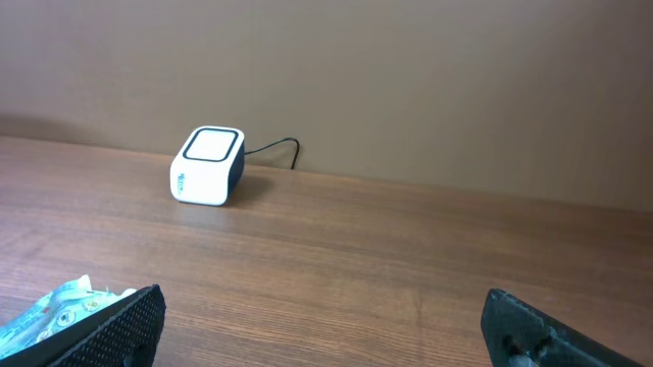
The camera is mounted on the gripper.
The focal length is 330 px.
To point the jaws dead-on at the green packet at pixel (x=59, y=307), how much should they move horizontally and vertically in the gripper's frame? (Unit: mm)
218 mm to the left / 134 mm down
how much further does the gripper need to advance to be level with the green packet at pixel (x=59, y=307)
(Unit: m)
Around 0.129 m
